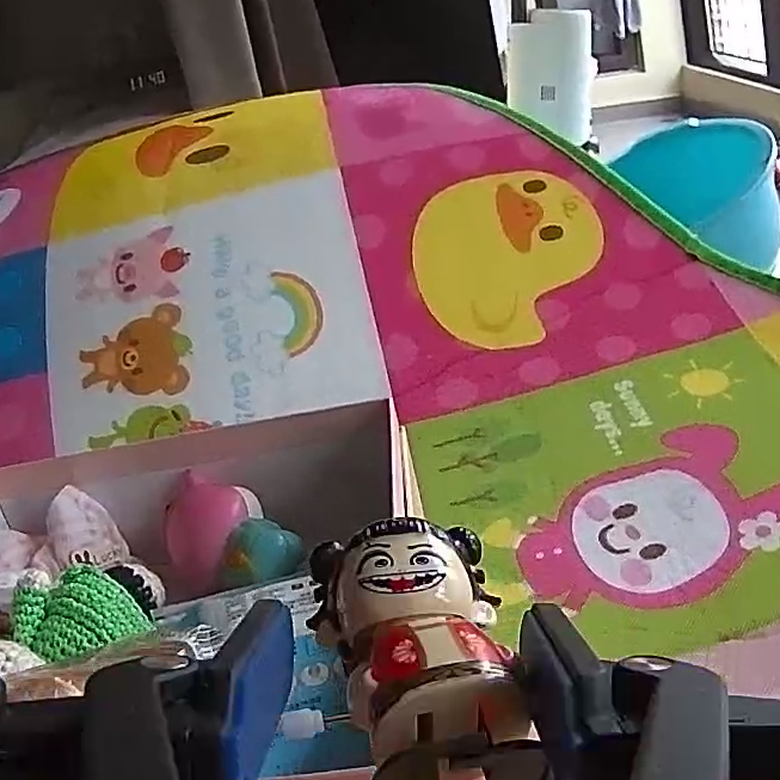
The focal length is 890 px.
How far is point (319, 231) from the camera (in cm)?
53.9
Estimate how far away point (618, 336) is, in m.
0.490
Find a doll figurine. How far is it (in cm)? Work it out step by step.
Position in the image: (438, 701)
Opposite edges: (347, 695), (501, 648)
Apparent span = sqrt((501 - 347)**2 + (695 - 648)**2) = 161 px
Real span ~ 2.3 cm
Distance = focal length * real span / apparent span = 890 * 2.3 / 161 = 12.7 cm
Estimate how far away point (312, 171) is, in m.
0.561
